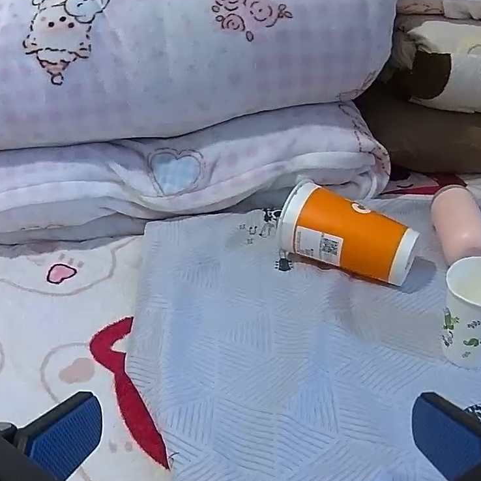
I'd like to know the width of the large orange cup seen at [323, 226]. In centimeters, please. Digits only.
6.8

Compute the real length of the large orange cup seen at [323, 226]. In centimeters, please. Digits only.
13.8

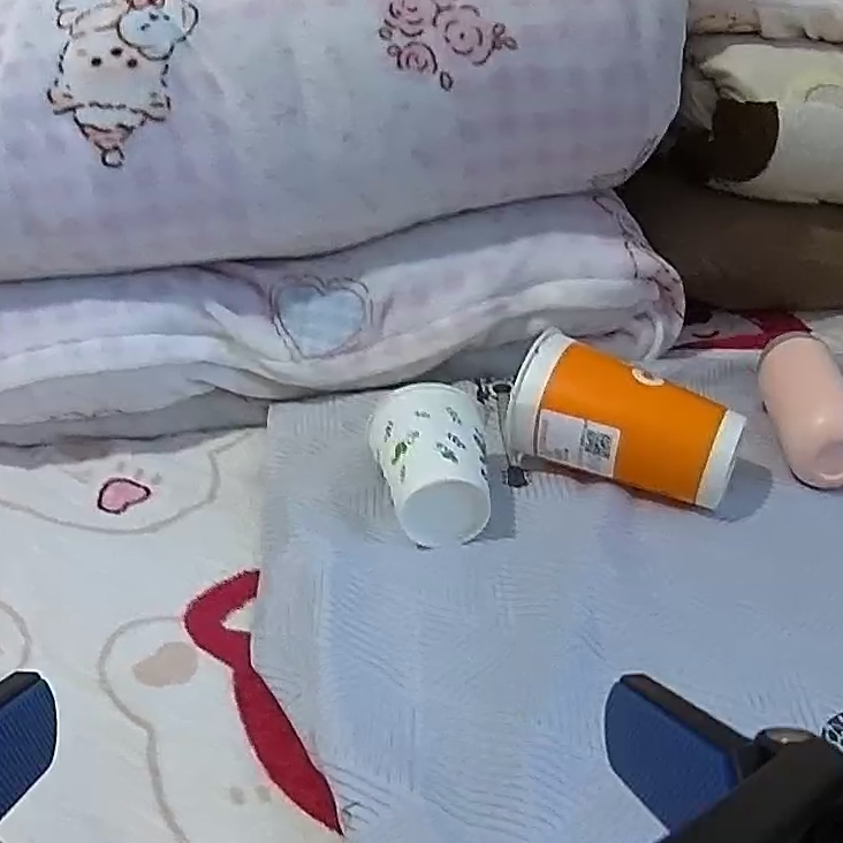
I'd like to know the width of the orange cup. In centimeters, please. Digits only.
6.9

